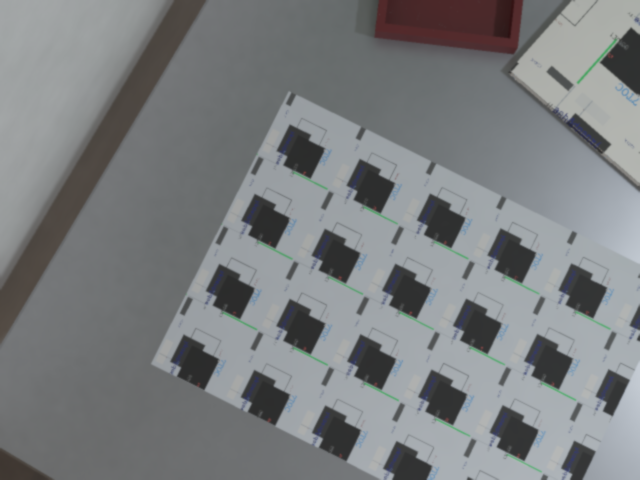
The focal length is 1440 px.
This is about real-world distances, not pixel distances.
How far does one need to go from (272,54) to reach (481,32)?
14.6 cm

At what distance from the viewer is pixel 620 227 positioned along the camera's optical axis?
989 millimetres

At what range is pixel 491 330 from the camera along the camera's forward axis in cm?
98.3

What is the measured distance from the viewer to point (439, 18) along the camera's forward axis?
0.998m

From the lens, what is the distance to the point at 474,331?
0.983m

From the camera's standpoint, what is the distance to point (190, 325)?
3.225 ft

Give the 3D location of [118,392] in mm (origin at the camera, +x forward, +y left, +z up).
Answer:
(980, 137, -104)

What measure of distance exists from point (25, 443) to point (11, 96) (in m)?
0.283

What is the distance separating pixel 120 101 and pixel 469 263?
0.930ft

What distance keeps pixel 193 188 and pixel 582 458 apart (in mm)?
323

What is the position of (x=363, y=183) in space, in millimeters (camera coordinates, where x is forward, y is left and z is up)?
(991, -30, 39)

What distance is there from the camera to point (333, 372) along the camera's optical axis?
98.1cm

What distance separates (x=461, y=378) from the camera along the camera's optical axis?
980mm

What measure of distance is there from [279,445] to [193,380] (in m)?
0.073

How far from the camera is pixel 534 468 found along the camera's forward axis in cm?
97.5

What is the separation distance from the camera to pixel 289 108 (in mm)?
996

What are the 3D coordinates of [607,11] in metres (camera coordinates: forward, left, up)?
(0.991, -0.198, 0.157)

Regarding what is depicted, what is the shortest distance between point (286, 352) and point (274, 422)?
48 mm
